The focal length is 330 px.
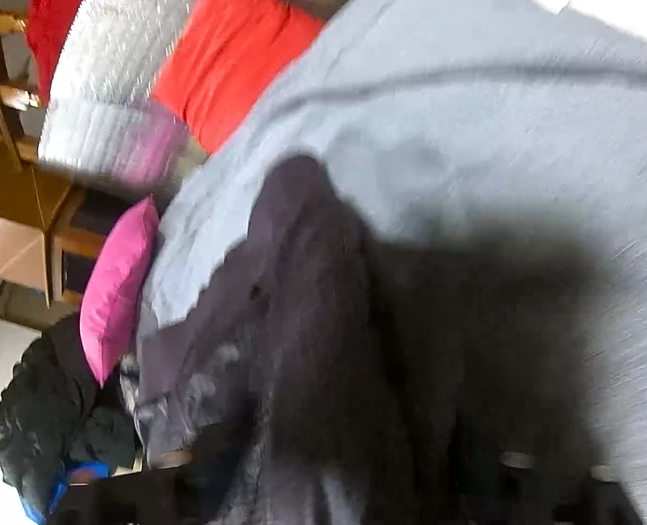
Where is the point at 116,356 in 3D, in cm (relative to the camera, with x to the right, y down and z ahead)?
(-51.7, 21.3, 68.4)

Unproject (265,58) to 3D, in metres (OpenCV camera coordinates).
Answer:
(-0.122, -0.422, 0.581)

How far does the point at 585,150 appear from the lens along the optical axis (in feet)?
0.361

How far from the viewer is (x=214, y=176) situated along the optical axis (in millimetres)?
593

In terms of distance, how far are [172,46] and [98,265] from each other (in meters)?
0.591

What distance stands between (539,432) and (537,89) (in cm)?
17.0

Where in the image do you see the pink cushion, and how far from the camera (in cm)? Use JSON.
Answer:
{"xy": [118, 286], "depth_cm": 61.2}

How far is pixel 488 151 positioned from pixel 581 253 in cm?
7.7

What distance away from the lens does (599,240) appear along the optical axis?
0.099 meters

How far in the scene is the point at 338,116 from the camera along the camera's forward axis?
0.281m

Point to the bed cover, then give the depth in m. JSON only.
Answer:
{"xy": [550, 114], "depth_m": 0.128}

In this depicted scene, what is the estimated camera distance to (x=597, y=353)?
0.287 feet

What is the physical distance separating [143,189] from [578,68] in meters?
1.200

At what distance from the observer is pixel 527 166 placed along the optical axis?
0.135 m

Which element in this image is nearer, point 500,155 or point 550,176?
point 550,176

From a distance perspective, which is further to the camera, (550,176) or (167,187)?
(167,187)

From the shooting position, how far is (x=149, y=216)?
727 millimetres

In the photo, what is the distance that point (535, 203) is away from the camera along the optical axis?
0.127m

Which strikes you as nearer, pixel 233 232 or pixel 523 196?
pixel 523 196
